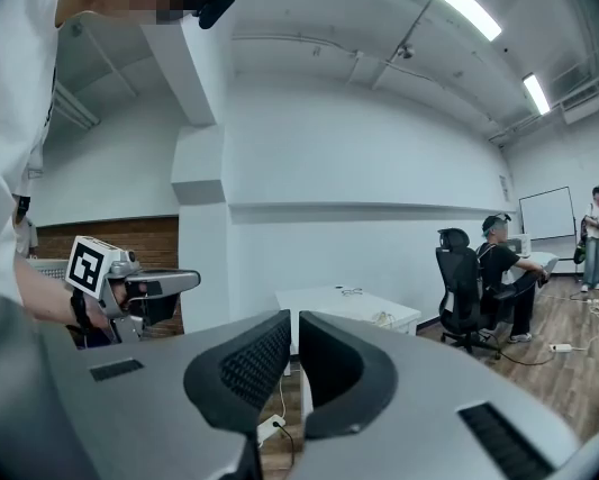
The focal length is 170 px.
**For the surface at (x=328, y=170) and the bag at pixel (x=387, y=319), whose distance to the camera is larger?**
The surface at (x=328, y=170)

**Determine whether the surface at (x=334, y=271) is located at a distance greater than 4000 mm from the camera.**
No

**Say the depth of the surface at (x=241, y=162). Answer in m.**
Approx. 1.368 m

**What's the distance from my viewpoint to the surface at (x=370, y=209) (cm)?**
Approx. 170.0 cm

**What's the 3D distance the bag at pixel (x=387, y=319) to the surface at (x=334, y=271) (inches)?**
Approx. 36.9 in

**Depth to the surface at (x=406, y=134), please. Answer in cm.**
Approx. 167.9 cm

